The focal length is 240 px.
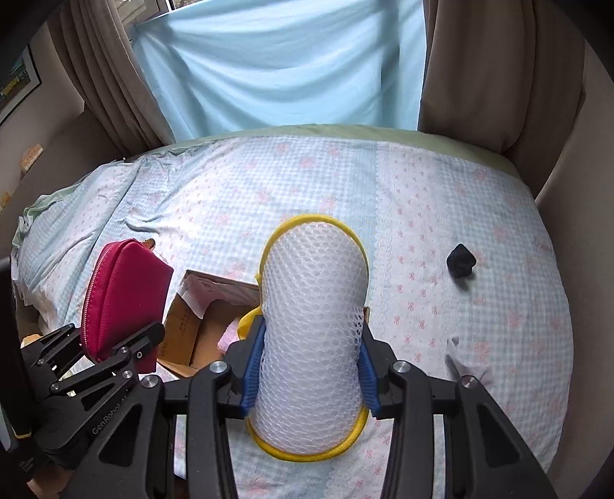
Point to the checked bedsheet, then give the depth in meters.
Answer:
[480,215], 0.461 meters

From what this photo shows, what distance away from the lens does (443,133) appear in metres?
0.649

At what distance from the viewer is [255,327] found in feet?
0.332

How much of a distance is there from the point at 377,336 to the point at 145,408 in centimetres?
38.9

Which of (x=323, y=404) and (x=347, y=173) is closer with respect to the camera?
(x=323, y=404)

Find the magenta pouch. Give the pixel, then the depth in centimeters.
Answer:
(123, 296), 13.1 centimeters

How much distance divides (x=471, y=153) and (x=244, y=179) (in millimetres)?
731

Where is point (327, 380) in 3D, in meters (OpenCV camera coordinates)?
(0.008, 0.045, 0.083)

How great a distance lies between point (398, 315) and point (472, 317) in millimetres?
156

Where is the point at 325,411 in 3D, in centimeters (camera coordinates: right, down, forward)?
(0.7, 5.8, 7.8)

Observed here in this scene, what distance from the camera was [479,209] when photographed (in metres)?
0.469

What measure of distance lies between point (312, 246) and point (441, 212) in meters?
0.501

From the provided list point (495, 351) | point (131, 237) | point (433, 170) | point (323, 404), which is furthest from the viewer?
point (131, 237)

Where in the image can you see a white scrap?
(468, 365)

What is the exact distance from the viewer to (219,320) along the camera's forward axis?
430 mm

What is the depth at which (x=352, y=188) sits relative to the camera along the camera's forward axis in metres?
0.553

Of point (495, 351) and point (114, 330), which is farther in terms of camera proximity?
point (495, 351)

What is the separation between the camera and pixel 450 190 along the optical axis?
50.9 centimetres

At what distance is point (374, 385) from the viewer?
0.072 meters

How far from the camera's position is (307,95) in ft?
2.696
